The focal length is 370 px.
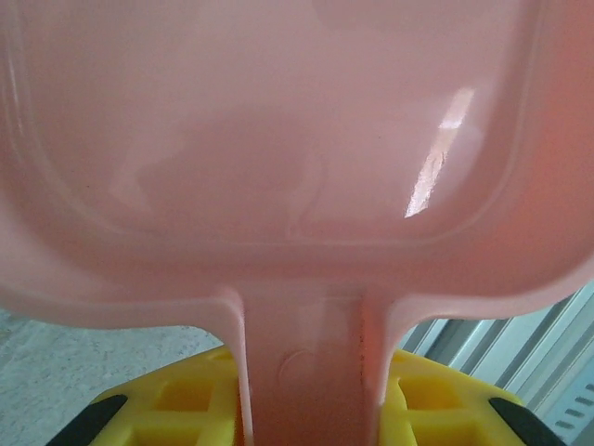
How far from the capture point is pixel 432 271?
0.08 meters

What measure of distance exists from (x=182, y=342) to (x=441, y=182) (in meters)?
0.15

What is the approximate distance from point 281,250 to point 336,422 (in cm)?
3.9

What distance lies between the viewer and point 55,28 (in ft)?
0.26

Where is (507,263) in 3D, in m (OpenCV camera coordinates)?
(0.045, 0.009, 0.079)

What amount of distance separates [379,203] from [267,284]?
4.1cm

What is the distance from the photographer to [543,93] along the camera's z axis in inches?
3.51

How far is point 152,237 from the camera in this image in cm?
8.7

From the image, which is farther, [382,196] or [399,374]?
[382,196]

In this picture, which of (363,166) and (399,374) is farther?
(363,166)

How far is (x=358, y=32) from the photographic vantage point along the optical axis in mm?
85

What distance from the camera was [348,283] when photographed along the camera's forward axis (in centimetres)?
6.7

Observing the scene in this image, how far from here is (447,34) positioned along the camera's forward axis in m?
0.09

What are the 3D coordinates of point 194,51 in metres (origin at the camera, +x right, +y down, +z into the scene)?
(-0.024, -0.039, 0.081)

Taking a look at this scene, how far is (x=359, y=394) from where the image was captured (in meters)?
0.07

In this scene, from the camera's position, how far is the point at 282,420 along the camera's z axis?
0.07 meters

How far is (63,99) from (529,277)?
10.7 centimetres

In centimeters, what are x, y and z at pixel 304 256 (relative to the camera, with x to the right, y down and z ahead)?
(0.1, 0.8, 8.7)

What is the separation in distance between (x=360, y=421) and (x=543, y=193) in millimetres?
67

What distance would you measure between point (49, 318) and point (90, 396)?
16.5cm
